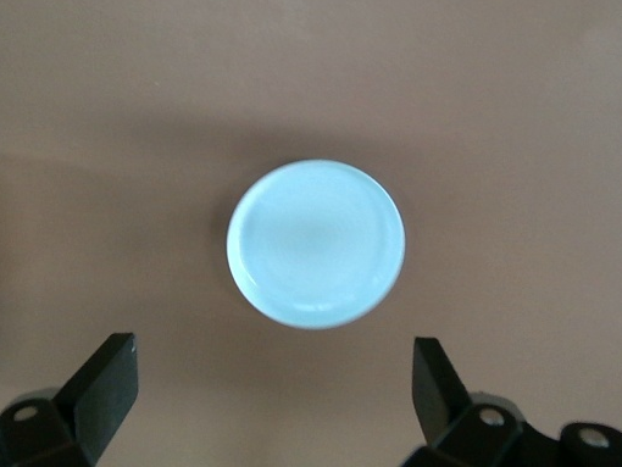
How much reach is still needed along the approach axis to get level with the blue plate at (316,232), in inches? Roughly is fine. About 13 inches along the axis.
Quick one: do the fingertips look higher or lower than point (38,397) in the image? The fingertips are higher in the image.
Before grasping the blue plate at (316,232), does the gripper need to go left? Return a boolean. false
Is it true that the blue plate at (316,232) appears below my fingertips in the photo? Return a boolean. False.
